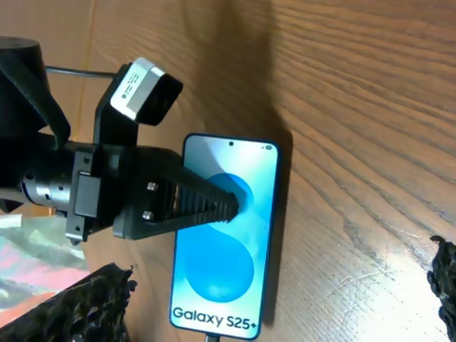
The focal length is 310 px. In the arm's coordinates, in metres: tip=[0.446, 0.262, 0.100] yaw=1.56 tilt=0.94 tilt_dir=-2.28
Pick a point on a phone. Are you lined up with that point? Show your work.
Phone: pixel (222, 248)
Where the gripper would land if it went straight down: (409, 249)
Offset right in the picture ≈ -0.129 m
Offset up in the picture ≈ -0.009 m
Picture right, in the arm's axes = (cos(yaw), sin(yaw)) = (cos(1.56), sin(1.56)) = (0.011, 1.000)
Picture up, in the arm's axes = (-sin(yaw), cos(yaw)) = (-1.000, 0.011)
Move = offset right × picture right + offset up × picture up = -0.129 × (0.011, 1.000) + (-0.009) × (-1.000, 0.011) = (0.008, -0.129) m
New position = tip + move = (0.446, 0.262) + (0.008, -0.129) = (0.454, 0.133) m
Length of the move = √(0.008² + (-0.129)²) = 0.129 m
Lined up (within 0.02 m)? 0.129 ≥ 0.02, so no
